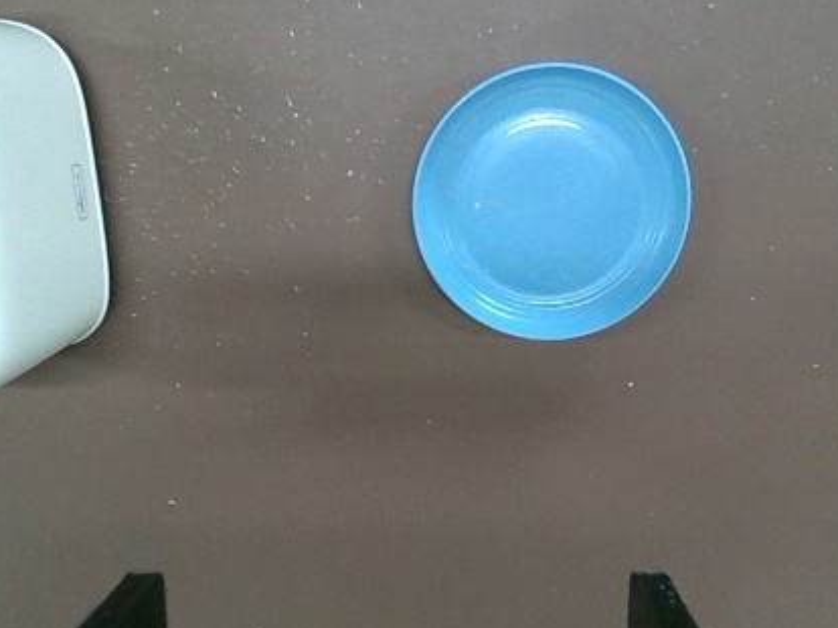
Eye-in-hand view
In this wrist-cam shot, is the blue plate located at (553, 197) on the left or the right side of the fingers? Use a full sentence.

To reach the blue plate located at (553, 197), the hand has to go right.

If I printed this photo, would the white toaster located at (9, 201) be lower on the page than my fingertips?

No.

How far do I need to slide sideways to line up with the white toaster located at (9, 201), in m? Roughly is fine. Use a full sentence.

The lateral offset of the white toaster located at (9, 201) from the gripper fingertips is 0.24 m left.

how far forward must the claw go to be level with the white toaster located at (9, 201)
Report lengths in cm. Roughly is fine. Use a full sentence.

The along-axis distance from the fingertips to the white toaster located at (9, 201) works out to 29 cm.

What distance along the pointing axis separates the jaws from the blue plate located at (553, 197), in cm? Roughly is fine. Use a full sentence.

The approach depth from the fingertips to the blue plate located at (553, 197) is about 42 cm.

